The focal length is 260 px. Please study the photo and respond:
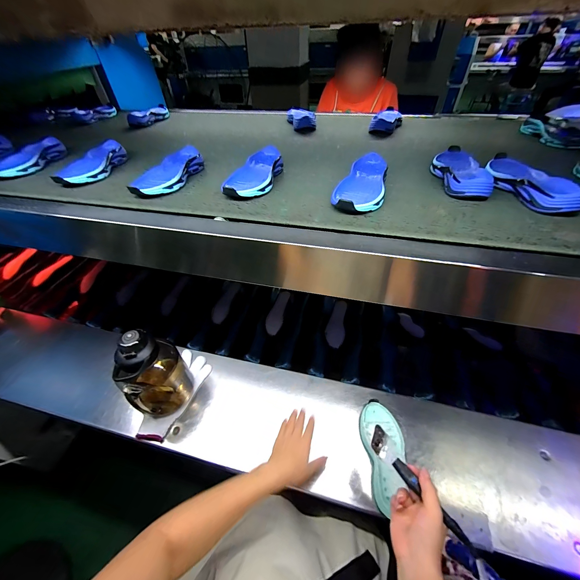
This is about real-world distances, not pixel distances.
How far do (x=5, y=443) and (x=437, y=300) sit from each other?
1447 mm

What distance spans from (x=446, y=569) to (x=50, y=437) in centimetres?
130.5

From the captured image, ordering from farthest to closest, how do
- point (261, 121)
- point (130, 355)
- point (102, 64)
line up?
point (102, 64) → point (261, 121) → point (130, 355)

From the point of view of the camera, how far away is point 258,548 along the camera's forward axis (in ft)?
1.275

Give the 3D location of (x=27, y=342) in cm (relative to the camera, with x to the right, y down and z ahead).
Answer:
(-80.6, 16.1, 78.7)

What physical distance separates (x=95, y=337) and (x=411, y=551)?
0.978 metres

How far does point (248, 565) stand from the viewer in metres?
0.365

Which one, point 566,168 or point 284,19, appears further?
point 566,168

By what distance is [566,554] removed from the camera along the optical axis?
44.6cm

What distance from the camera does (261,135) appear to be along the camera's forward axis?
76.8 centimetres

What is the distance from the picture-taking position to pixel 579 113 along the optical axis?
1064 mm

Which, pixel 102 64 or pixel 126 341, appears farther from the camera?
pixel 102 64

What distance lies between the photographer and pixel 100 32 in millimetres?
156

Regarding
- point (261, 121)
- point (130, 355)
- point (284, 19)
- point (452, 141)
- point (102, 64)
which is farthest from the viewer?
point (102, 64)

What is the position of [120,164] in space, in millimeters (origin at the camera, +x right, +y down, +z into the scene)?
(-408, -302, 616)

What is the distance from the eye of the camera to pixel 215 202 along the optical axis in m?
0.476

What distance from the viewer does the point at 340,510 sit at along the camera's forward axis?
1.809 ft

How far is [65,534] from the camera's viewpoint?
1156 mm

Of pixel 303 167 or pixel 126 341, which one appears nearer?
pixel 126 341

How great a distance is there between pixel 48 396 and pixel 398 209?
104.3 cm

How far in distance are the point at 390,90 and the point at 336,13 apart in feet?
4.806

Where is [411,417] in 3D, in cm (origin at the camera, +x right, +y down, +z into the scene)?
(28.2, 29.4, 59.2)

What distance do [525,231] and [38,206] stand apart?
2.729 feet
